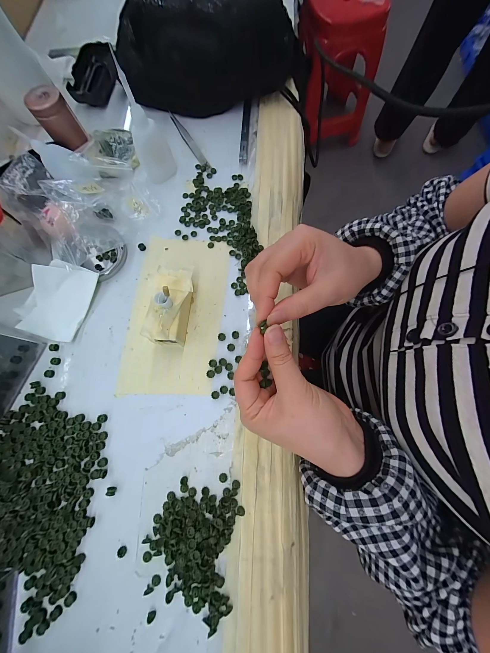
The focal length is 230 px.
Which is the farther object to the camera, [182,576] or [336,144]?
[336,144]

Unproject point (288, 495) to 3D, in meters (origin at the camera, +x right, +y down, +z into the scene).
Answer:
(0.042, 0.162, 0.224)

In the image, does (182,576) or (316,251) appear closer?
(316,251)

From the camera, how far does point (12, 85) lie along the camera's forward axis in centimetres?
32.6

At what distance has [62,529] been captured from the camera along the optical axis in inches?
8.80

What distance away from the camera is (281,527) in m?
0.219

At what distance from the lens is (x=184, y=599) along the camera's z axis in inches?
8.21

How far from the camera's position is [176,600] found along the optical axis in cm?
20.8

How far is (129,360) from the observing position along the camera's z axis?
0.268 metres

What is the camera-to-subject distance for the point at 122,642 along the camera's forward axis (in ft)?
0.672

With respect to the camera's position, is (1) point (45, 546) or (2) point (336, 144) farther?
(2) point (336, 144)

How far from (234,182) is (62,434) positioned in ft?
1.209

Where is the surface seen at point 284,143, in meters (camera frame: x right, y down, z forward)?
(0.056, -0.263, 0.334)

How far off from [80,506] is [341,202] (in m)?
1.645

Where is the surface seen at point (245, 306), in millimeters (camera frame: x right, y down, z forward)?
(1, -24, 279)

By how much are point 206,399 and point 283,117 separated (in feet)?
1.358

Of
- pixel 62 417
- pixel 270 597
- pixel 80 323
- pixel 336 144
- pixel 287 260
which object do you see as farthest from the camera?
pixel 336 144

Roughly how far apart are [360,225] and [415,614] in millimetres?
359

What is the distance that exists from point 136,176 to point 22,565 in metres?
0.450

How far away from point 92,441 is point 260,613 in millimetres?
220

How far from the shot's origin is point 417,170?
1.342 m

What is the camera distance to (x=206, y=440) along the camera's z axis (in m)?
0.245

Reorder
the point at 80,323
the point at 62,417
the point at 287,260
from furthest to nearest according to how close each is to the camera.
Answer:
1. the point at 80,323
2. the point at 62,417
3. the point at 287,260
